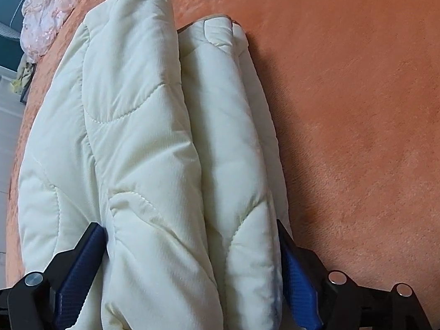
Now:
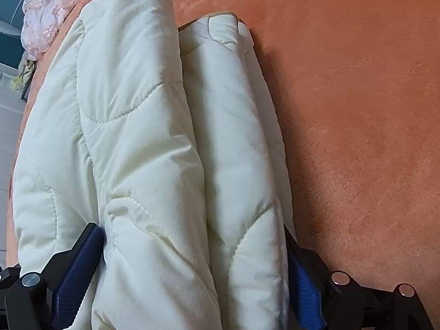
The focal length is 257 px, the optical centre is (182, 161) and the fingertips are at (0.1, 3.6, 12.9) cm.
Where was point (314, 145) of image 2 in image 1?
[307, 141]
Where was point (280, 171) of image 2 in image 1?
[273, 166]
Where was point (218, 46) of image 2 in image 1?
[213, 49]
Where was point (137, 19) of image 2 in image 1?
[140, 25]
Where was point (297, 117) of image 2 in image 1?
[291, 115]
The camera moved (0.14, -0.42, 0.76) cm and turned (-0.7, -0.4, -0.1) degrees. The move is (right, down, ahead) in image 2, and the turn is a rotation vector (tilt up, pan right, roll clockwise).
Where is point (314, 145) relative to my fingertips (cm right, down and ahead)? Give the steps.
In image 1: (307, 141)
Lens distortion: too large to triangulate
Estimated depth: about 11.2 cm
Right of the camera: about 6.4 cm
Down from the camera: about -0.8 cm
Offset = (right, down, depth) - fingertips = (6.4, -0.8, 11.2) - (0.1, 3.6, 12.9) = (6.3, -4.4, -1.7) cm
Between the fingers? no
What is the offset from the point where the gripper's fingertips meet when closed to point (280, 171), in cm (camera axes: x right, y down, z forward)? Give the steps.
In image 1: (273, 166)
Lens distortion: small
Corrected for the turn = (273, 166) rotated by (0.7, 0.4, 0.1) degrees = (275, 163)
Shift in y = 163 - 171 = -8 px, too small to triangulate
Estimated depth: about 11.6 cm
Right of the camera: about 4.6 cm
Down from the camera: about 0.5 cm
Offset = (right, down, depth) - fingertips = (4.6, 0.5, 11.6) - (0.1, 3.6, 12.9) = (4.5, -3.1, -1.3) cm
Between the fingers? no
